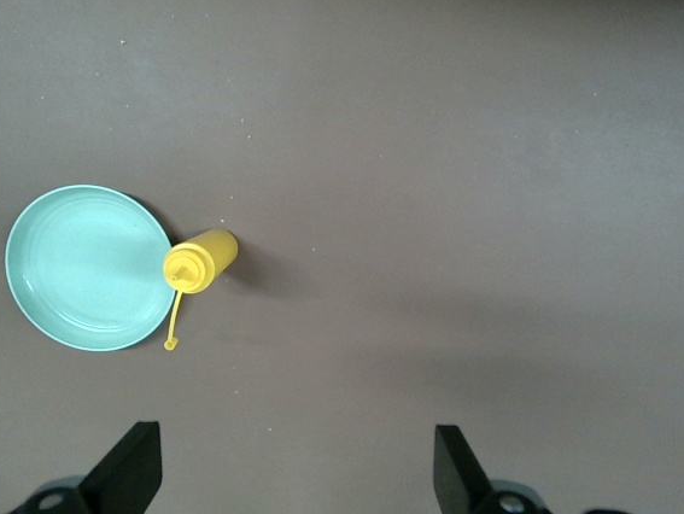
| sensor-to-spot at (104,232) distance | 54.6 centimeters |
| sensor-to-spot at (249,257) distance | 56.2 centimeters |
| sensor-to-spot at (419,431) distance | 61.0 centimeters |
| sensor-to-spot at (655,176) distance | 56.3 centimeters |
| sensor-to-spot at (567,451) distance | 62.4 centimeters |
